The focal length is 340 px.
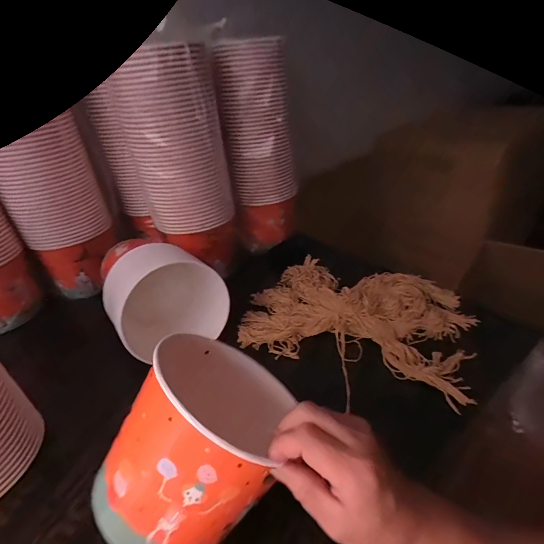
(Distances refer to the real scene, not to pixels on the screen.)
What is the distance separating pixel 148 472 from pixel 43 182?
0.569 metres

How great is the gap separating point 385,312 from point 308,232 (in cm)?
28.0

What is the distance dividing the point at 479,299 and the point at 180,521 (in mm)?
1093

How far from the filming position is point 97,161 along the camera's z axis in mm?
674

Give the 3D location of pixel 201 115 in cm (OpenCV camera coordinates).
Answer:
(-11.5, -25.6, 55.4)

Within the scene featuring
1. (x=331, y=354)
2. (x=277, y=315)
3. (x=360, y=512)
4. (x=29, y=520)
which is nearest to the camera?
(x=360, y=512)

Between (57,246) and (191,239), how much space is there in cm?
27.0

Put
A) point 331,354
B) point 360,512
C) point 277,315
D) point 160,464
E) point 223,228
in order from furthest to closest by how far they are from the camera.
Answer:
point 223,228 > point 277,315 > point 331,354 > point 160,464 > point 360,512

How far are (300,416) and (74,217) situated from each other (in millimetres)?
607

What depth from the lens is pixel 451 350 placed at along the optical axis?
515 mm

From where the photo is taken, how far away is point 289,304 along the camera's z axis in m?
0.604

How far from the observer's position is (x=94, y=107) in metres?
0.617

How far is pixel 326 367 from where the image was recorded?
1.693 ft

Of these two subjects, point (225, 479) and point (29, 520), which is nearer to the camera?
point (225, 479)

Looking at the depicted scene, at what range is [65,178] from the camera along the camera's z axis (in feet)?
2.032

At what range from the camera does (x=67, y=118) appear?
1.929ft

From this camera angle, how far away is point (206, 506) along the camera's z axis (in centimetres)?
25.2

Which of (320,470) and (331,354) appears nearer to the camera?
(320,470)

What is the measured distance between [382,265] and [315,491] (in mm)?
533

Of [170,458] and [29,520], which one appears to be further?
[29,520]

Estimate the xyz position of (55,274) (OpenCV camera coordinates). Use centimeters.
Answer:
(-44.8, 0.4, 70.3)

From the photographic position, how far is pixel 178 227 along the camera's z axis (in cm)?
64.8

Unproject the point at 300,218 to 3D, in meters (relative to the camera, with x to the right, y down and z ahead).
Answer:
(0.063, -0.118, 0.757)
